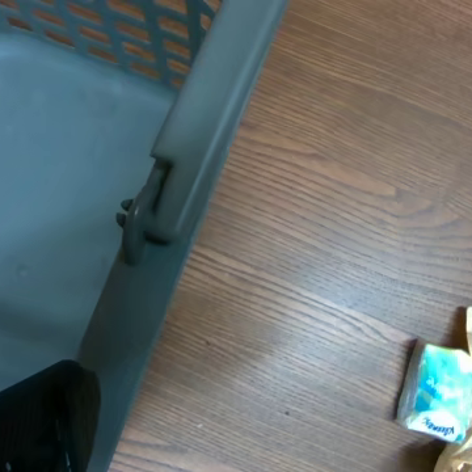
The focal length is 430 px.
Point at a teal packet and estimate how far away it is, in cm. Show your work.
Position in the image: (439, 393)
Endpoints: (428, 433), (450, 349)
Apparent size = √((450 - 428)² + (433 - 349)²) = 87 px
True size ≈ 7.1 cm
Distance = focal length × true size / apparent size = 430 × 7.1 / 87 = 35.1 cm
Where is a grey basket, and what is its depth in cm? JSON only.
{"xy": [34, 91], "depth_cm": 34.8}
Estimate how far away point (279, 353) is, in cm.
37.2
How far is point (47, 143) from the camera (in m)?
0.34
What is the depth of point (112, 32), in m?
0.30
